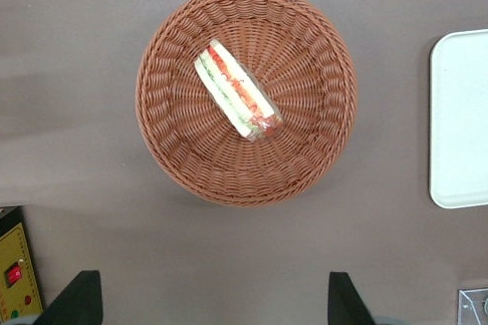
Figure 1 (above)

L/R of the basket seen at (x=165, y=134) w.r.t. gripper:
left
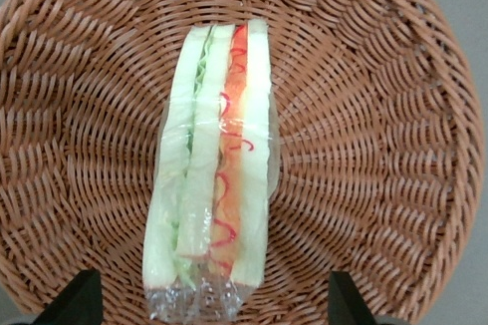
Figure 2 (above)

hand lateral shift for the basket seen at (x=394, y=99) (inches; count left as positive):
-4.1
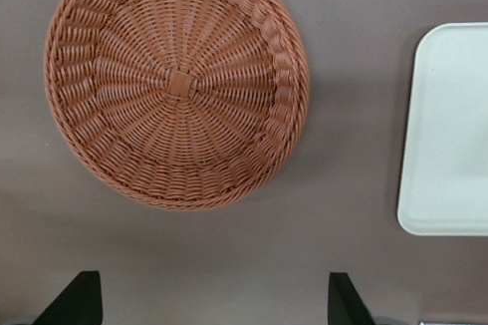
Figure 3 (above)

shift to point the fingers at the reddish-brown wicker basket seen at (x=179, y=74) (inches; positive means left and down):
(2.6, -3.8)
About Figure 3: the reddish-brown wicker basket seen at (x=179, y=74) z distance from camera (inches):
18.0
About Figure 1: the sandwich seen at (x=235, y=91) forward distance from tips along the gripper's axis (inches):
12.5
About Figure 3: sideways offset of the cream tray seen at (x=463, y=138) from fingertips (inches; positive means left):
-11.0
